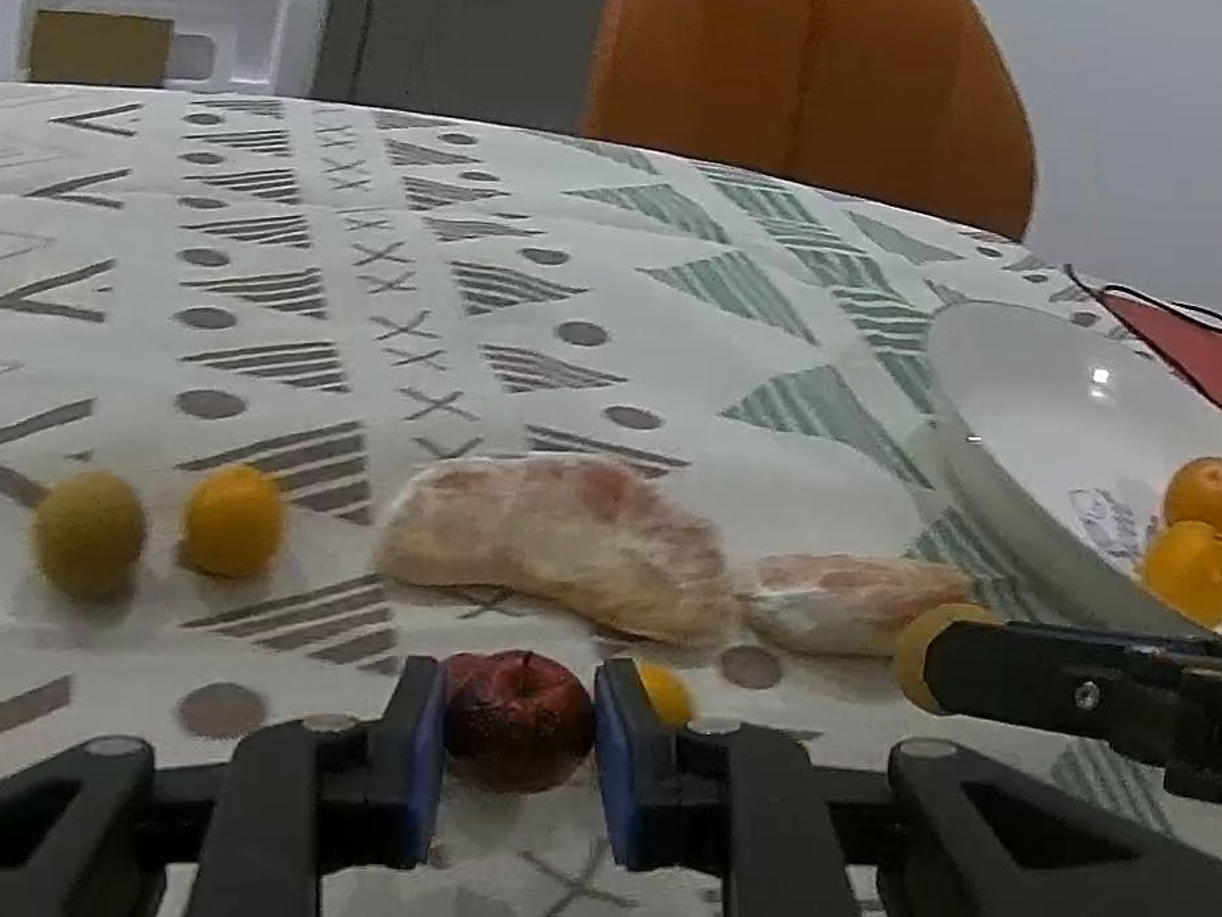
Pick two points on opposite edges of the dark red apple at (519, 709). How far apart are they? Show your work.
True size ~ 2.1 cm
Endpoints: (518, 651), (521, 792)
Size in the image = sqrt((521 - 518)**2 + (792 - 651)**2) = 141 px
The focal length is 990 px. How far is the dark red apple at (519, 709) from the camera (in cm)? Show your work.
Distance = focal length * true size / size in the image = 990 * 2.1 / 141 = 14.7 cm
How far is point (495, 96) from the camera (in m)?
1.672
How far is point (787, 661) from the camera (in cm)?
23.6
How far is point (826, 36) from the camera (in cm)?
78.2
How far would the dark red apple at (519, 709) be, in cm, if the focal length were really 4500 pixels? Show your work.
Distance = focal length * true size / size in the image = 4500 * 2.1 / 141 = 67.0 cm
